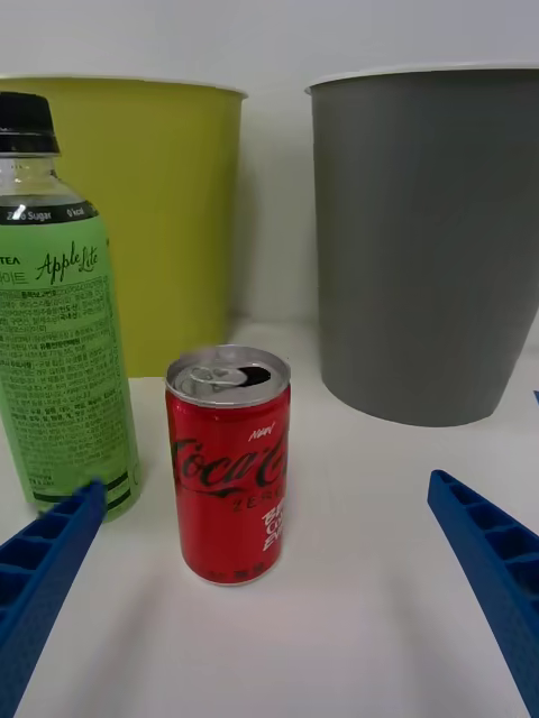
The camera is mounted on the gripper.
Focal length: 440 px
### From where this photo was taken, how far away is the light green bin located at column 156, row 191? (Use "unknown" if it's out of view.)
328 mm

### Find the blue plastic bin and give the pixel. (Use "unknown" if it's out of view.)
unknown

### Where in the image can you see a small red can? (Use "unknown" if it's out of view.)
column 230, row 467

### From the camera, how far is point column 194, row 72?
433 mm

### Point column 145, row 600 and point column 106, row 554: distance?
36 mm

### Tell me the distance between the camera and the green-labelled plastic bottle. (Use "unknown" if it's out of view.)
187 mm

